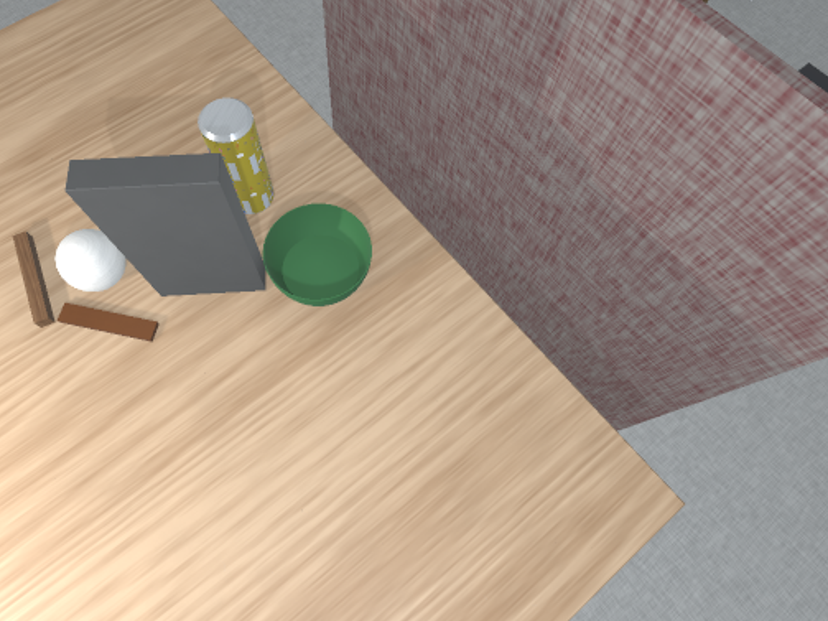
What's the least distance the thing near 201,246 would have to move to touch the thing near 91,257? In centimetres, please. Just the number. 3.1
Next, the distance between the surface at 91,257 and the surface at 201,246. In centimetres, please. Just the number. 13.5
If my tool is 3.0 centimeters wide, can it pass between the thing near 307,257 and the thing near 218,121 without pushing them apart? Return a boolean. true
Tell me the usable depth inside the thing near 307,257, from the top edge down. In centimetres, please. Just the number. 4.4
